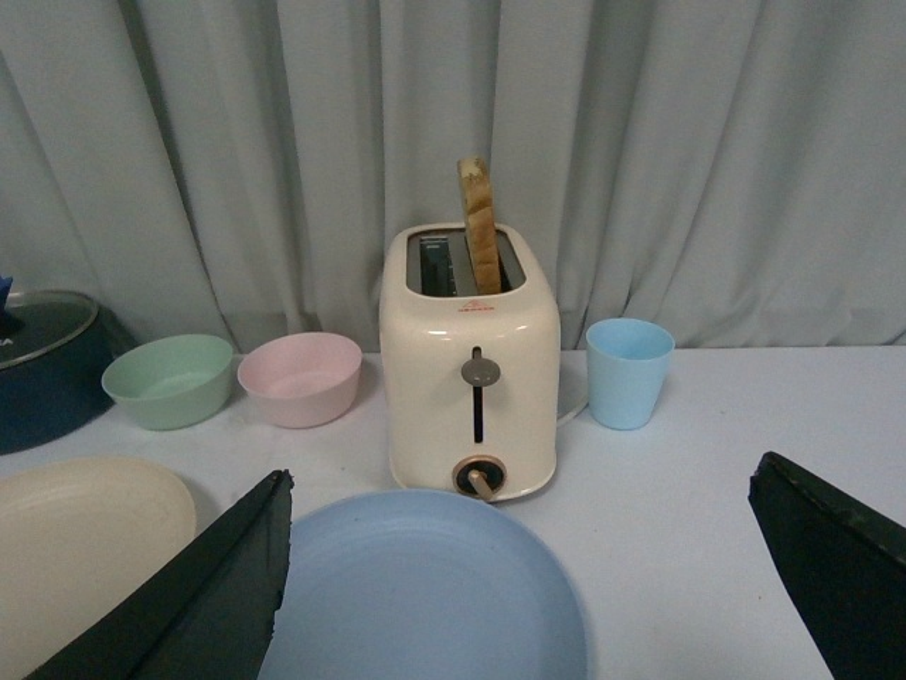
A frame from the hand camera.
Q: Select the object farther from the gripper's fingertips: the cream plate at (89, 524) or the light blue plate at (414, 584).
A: cream plate
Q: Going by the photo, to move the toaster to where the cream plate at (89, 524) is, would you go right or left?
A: left
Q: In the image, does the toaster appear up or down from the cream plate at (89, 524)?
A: up
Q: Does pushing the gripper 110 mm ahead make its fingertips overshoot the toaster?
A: no
